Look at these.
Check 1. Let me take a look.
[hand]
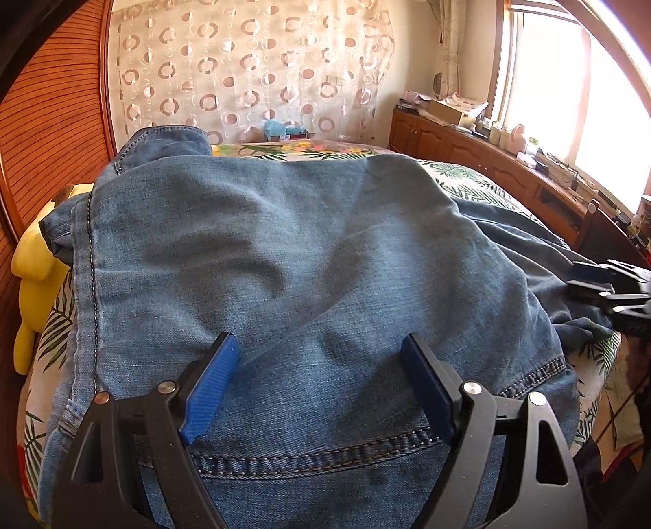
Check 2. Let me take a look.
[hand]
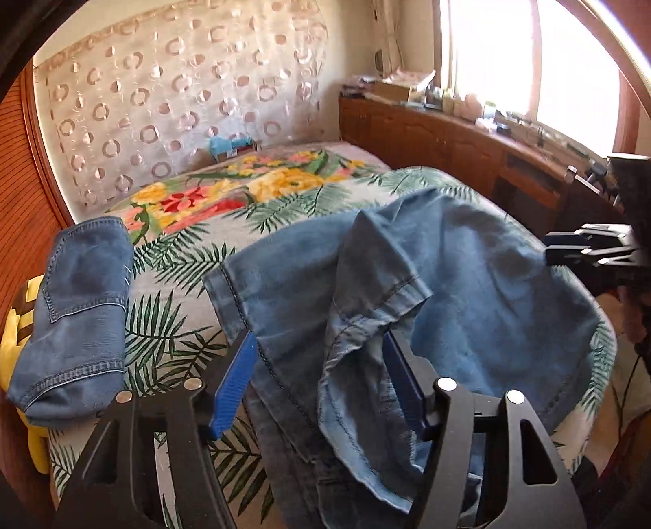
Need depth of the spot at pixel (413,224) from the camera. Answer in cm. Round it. 20
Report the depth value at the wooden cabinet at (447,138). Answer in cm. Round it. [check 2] 112
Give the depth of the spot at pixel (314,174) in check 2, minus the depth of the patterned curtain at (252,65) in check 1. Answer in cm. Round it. -30
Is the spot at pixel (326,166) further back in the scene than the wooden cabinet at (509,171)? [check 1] No
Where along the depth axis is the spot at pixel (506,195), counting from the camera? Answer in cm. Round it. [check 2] 103
